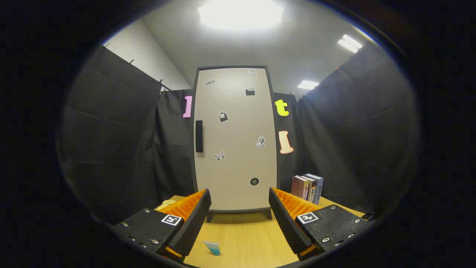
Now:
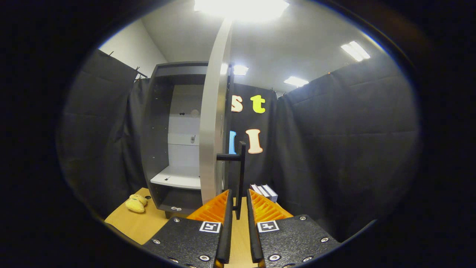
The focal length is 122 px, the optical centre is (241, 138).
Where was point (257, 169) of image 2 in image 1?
[290, 168]
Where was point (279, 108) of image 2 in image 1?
[301, 109]
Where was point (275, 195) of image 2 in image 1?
[316, 178]
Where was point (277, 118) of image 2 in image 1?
[301, 118]
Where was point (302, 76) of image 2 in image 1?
[312, 79]
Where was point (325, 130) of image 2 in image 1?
[346, 119]
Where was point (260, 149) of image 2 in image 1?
[291, 149]
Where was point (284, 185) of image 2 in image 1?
hidden
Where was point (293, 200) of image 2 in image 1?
[331, 192]
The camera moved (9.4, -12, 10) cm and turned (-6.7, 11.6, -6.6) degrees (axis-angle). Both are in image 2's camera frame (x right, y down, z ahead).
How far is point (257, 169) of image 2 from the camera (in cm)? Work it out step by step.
In image 1: (290, 168)
Lens distortion: too large to triangulate
Depth: about 148.7 cm
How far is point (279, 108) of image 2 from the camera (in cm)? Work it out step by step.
In image 1: (301, 109)
Lens distortion: too large to triangulate
Depth: about 160.5 cm
